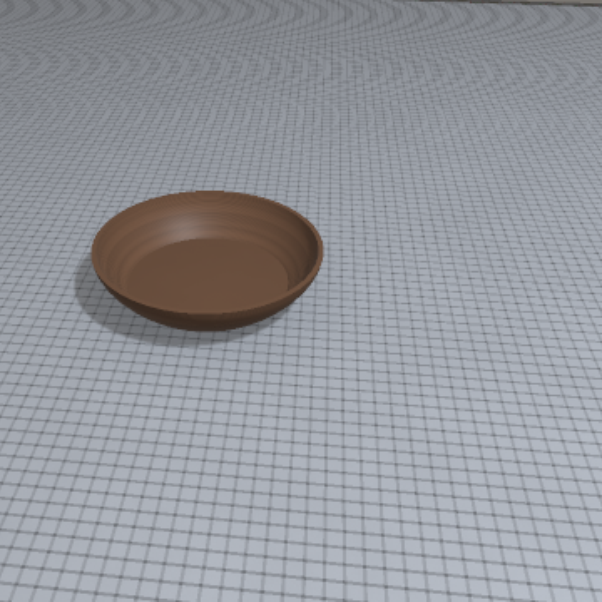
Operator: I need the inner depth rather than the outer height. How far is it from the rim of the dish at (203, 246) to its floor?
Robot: 2.5 cm
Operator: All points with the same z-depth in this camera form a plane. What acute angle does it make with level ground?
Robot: 54 deg
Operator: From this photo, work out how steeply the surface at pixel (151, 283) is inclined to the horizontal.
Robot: 0 deg
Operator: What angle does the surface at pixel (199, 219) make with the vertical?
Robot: 39 deg
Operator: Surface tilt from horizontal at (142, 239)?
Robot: 48 deg
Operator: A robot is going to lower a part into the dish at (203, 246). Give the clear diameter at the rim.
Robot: 13.3 cm
